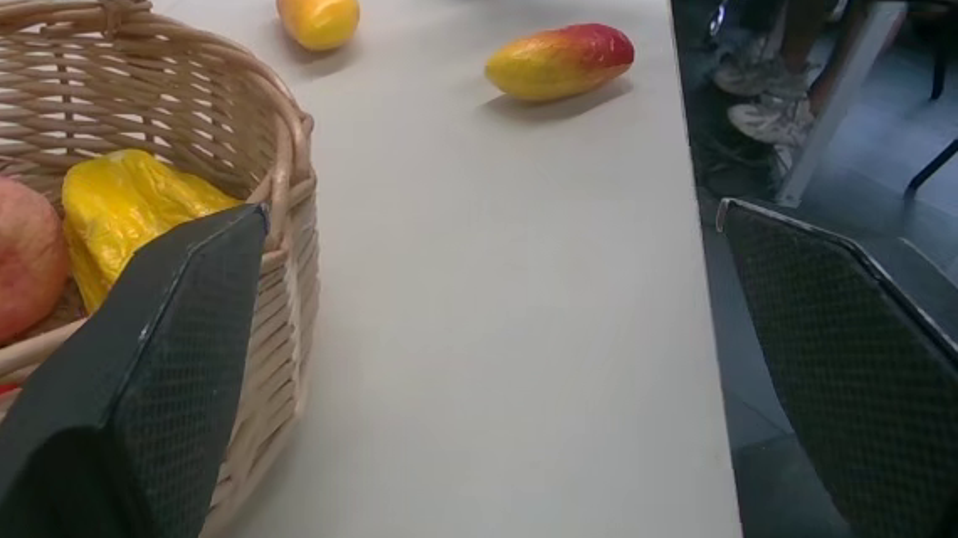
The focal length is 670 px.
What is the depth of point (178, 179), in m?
0.262
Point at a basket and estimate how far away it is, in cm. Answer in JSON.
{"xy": [22, 89], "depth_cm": 26.4}
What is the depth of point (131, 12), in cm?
25.9
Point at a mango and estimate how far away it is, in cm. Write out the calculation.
Location: (563, 63)
Edge pixels: (553, 31), (567, 96)
Span in the image = sqrt((567 - 553)**2 + (96 - 31)**2) = 66 px
Actual span ~ 4.4 cm
Distance = focal length * actual span / span in the image = 670 * 4.4 / 66 = 44.7 cm
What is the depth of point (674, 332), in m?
0.290
